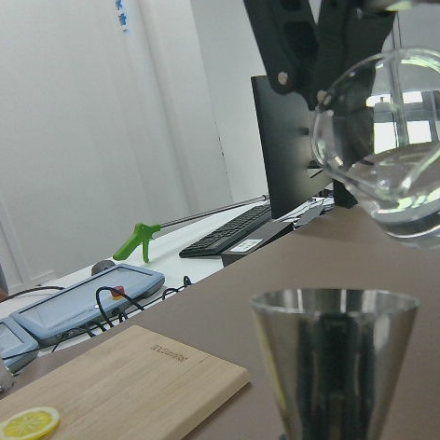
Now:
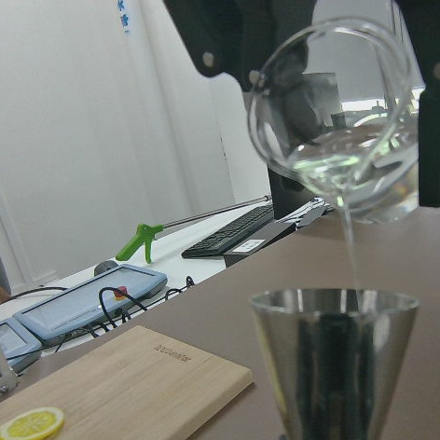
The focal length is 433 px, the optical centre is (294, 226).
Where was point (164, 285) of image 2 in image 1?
[161, 285]
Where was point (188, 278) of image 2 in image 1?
[186, 277]
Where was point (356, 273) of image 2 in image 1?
[353, 273]
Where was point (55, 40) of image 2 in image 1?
[53, 39]
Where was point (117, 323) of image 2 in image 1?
[114, 322]
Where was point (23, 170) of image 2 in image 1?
[21, 169]
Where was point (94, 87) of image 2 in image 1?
[92, 86]
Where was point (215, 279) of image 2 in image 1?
[213, 278]
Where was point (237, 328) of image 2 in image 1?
[234, 328]
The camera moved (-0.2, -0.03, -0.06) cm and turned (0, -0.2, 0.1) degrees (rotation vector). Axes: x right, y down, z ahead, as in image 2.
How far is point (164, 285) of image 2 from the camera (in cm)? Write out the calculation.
Same point in image 1: (161, 285)
Lens distortion: small
Corrected for the turn = (161, 285) rotated by (0, 0.2, -0.1) degrees = (163, 285)
Disparity in x = 163 − 164 = -1 px, too small to triangulate
Estimated depth ≈ 106.5 cm
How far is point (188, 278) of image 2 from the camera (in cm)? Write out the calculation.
Same point in image 1: (186, 277)
Lens distortion: small
Corrected for the turn = (186, 277) rotated by (0, 0.2, -0.1) degrees = (188, 277)
Disparity in y = 277 − 278 = -1 px, too small to triangulate
Estimated depth ≈ 87.5 cm
